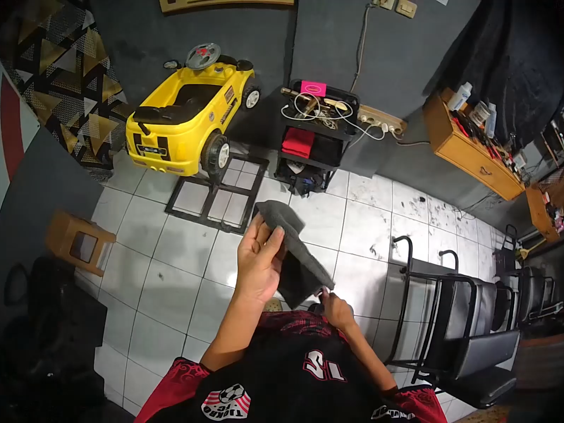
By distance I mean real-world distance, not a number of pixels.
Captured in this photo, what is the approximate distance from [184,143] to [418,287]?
1705 millimetres

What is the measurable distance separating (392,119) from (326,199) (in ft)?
2.305

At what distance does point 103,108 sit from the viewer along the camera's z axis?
1.186 metres

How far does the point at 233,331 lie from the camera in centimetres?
28.9

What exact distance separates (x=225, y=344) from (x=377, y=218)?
1.423m

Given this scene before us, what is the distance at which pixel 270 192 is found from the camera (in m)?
1.462

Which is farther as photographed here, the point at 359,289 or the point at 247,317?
the point at 359,289

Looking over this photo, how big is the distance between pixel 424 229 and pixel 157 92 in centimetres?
195.0

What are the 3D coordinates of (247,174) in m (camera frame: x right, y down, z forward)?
(-0.241, -0.263, 1.504)

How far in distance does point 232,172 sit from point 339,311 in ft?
4.176

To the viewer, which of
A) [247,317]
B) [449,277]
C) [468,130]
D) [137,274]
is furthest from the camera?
[137,274]

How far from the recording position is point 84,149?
42.70 inches

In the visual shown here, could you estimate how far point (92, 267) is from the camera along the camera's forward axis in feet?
3.724

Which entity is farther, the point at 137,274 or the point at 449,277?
the point at 137,274

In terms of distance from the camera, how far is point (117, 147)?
1.476 meters

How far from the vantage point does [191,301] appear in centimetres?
116.7

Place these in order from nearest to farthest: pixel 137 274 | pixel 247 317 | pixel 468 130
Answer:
pixel 247 317 < pixel 468 130 < pixel 137 274

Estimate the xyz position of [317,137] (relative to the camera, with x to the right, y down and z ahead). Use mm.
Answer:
(213, -435, 1221)

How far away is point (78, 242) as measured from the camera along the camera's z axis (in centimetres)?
114.1

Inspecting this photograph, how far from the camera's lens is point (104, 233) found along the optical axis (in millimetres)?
1218

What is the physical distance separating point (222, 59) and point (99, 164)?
1.269m

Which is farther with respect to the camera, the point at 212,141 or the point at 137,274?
the point at 137,274

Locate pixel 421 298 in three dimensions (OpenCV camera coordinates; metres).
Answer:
(1.038, 0.626, 1.254)
